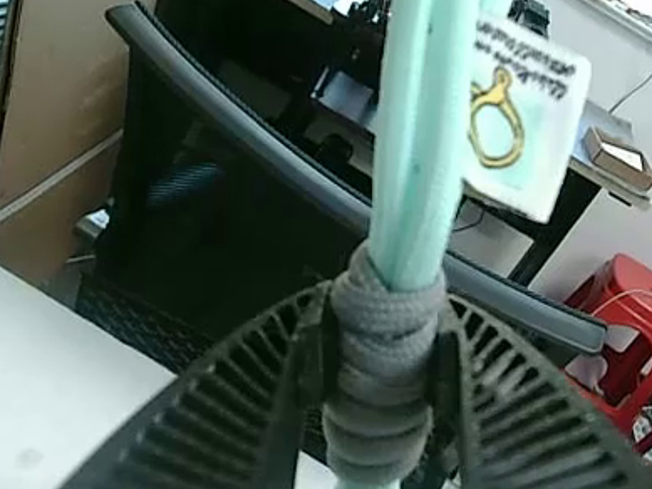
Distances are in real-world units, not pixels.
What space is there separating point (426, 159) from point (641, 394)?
83.99 inches

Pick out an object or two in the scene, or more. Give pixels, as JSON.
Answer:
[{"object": "grey cord", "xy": [382, 377]}, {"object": "white tag", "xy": [527, 109]}]

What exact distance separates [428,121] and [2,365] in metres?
0.498

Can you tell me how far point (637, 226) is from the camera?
2.123 metres

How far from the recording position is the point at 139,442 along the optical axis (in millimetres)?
97

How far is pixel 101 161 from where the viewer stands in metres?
1.571

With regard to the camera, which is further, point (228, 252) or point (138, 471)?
point (228, 252)

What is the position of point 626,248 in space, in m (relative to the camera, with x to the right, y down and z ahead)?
(0.884, 0.015, 2.162)

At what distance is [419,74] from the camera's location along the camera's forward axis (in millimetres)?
108

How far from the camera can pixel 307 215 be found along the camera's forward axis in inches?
24.42

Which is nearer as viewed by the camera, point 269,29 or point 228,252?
point 228,252

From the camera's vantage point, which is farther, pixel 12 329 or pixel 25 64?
pixel 25 64

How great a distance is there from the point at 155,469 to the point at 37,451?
1.486 feet

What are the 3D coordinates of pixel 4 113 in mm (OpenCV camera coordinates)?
(-474, -197, 1171)

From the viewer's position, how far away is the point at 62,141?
4.517 feet

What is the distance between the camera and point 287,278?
27.01 inches

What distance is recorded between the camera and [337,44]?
4.092ft

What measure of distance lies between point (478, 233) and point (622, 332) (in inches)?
19.86
